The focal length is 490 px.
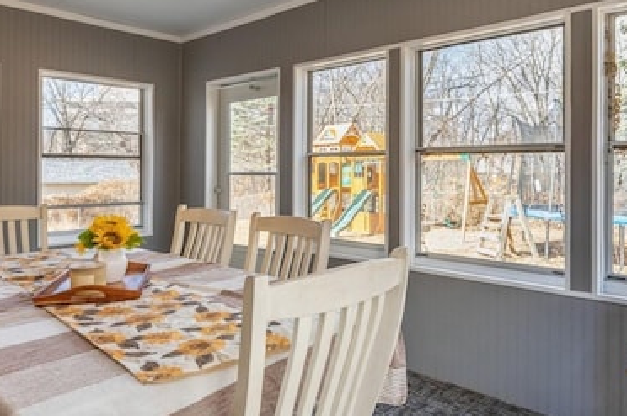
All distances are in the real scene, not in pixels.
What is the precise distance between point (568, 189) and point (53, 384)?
2.38 m

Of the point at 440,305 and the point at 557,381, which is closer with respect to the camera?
the point at 557,381

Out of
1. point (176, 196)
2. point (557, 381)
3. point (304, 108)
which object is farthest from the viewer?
point (176, 196)

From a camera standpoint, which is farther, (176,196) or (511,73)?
(176,196)

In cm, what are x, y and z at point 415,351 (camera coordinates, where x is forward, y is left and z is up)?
(310, -63, -88)

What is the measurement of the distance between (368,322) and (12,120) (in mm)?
3712

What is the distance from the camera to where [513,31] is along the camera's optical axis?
2.68 m

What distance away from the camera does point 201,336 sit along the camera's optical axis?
51.4 inches

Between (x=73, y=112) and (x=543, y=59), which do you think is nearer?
(x=543, y=59)

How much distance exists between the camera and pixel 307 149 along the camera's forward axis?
12.4 feet

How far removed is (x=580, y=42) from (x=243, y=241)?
296cm

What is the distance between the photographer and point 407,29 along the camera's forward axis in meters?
3.06

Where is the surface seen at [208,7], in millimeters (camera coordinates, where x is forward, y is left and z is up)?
(3894, 845, 1615)

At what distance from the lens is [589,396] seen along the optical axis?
243 cm

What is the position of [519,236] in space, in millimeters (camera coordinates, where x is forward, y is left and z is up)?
(2758, -1152, -155)

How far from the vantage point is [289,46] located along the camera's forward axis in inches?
148

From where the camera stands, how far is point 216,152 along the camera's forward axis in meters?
4.56

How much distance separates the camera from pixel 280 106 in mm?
3844

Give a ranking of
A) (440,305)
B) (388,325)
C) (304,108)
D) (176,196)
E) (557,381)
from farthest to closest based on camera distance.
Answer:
(176,196) > (304,108) > (440,305) > (557,381) > (388,325)

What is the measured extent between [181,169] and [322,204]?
1764 mm

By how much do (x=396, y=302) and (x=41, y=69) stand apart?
3801 millimetres

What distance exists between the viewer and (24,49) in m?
3.77

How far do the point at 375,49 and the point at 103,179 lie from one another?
8.67ft
